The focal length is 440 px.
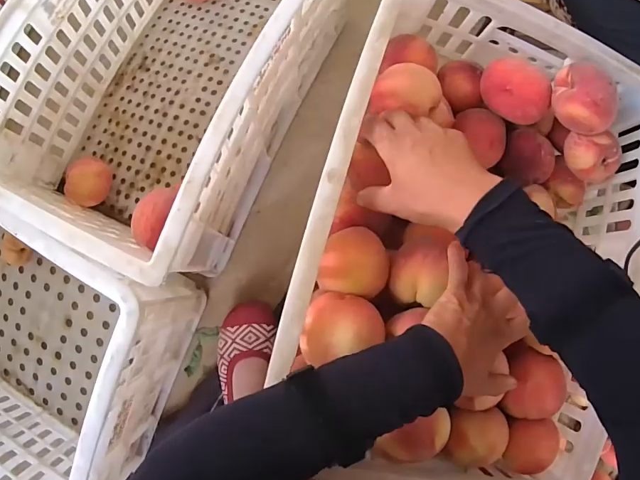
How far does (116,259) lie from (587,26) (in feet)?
1.935

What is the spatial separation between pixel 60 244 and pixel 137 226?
0.108 meters

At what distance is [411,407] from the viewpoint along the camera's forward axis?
0.953 feet

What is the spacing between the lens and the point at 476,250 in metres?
0.288

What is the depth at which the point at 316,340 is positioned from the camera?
372mm

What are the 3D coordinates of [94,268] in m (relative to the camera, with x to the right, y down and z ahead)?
(-0.193, 0.022, 0.335)

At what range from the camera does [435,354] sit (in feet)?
0.976

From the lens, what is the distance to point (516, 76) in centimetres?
41.9

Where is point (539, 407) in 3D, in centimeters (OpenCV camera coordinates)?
(22.1, 17.0, 37.9)

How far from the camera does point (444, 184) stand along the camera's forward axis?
305mm

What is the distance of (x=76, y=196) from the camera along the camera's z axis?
0.563m

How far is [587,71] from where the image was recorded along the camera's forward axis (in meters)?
0.375

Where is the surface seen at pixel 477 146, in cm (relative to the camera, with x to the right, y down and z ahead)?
(17.9, -10.9, 47.1)

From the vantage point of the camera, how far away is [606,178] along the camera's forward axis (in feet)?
1.480
